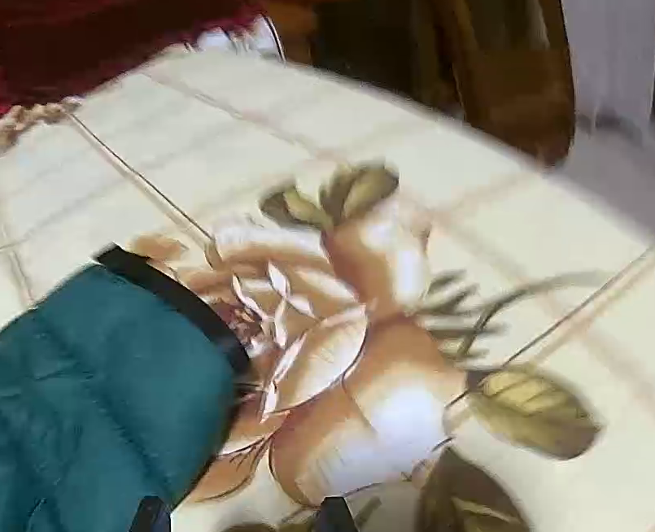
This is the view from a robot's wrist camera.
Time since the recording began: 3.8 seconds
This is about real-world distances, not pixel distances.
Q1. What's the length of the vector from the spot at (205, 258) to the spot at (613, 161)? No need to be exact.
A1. 117 cm

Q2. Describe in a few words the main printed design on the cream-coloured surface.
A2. A large brown and tan flower with green leaves

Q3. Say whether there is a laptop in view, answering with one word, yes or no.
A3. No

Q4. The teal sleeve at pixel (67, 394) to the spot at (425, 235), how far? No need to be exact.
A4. 20 cm

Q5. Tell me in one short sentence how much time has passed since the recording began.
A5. 3.8 seconds have passed since the recording began.

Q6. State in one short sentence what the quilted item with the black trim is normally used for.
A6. It looks like padded fabric wear, which is normally used to keep part of the body warm.

